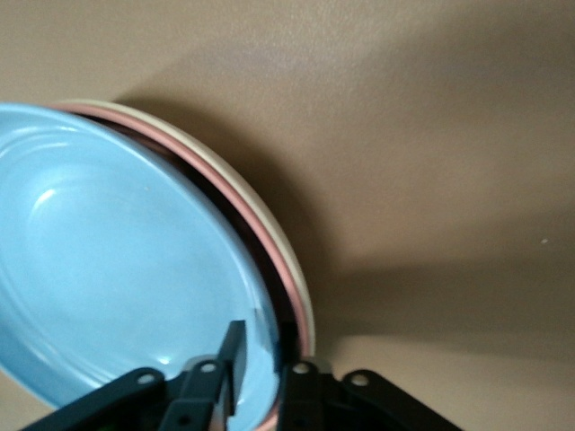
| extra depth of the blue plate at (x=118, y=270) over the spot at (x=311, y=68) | 5.4 centimetres |
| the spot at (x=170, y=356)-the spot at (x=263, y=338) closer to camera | the spot at (x=263, y=338) |
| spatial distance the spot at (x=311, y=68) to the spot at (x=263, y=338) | 11.4 centimetres |
